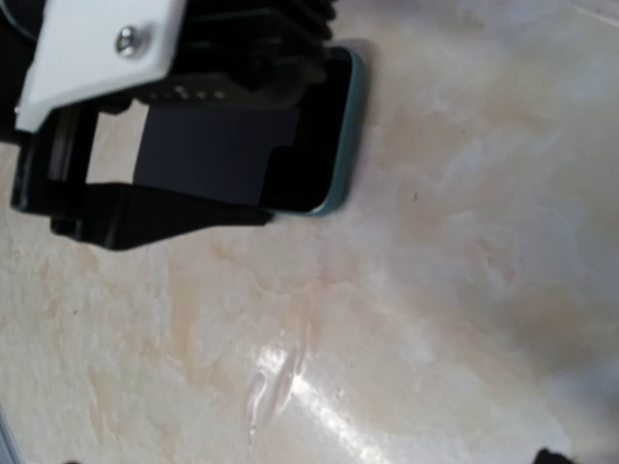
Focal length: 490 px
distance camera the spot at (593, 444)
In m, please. about 0.126 metres
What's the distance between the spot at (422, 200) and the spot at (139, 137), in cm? about 19.4 centimetres
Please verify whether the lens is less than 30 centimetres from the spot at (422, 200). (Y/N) Y
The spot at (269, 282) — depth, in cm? about 21.1 centimetres
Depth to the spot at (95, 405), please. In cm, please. about 28.3 centimetres
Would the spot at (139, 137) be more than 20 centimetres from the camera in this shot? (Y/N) Y
